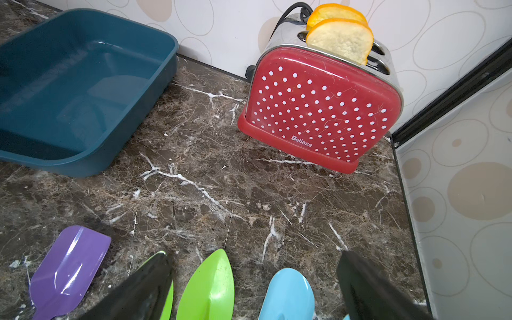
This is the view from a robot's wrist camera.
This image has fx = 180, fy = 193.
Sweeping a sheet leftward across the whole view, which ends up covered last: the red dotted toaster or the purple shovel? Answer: the purple shovel
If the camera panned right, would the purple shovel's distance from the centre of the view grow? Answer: yes
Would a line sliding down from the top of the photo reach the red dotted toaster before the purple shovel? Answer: yes
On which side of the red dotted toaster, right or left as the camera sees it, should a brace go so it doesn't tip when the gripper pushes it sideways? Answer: right
